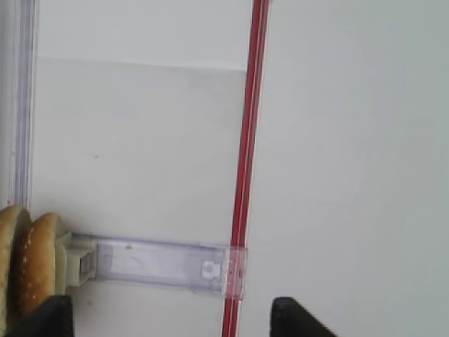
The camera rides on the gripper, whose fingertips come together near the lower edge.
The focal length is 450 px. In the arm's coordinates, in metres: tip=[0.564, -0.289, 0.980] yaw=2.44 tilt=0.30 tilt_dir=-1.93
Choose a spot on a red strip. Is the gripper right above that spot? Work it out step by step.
Red strip: at (242, 212)
Spot straight below the gripper: (200, 224)
Offset right in the picture ≈ 0.031 m
Offset up in the picture ≈ 0.009 m
Picture right, in the arm's axes = (cos(yaw), sin(yaw)) = (cos(2.44), sin(2.44)) = (-0.764, 0.645)
Picture up, in the arm's axes = (-sin(yaw), cos(yaw)) = (-0.645, -0.764)
Move = offset right × picture right + offset up × picture up = 0.031 × (-0.764, 0.645) + 0.009 × (-0.645, -0.764) = (-0.029, 0.013) m
Goal = tip + move = (0.564, -0.289) + (-0.029, 0.013) = (0.535, -0.276) m
Length of the move = √((-0.029)² + 0.013²) = 0.032 m
Lined up (within 0.02 m)? 0.032 ≥ 0.02, so no
